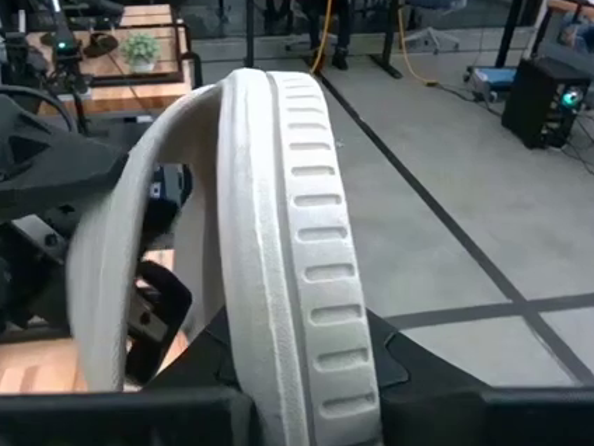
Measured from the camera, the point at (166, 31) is 201 cm away.
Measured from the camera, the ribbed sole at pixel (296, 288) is 7 cm away.
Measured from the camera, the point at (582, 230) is 249 cm away.
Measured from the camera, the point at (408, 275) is 215 cm away.
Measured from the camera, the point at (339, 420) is 6 cm away.
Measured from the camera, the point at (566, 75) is 303 cm away.
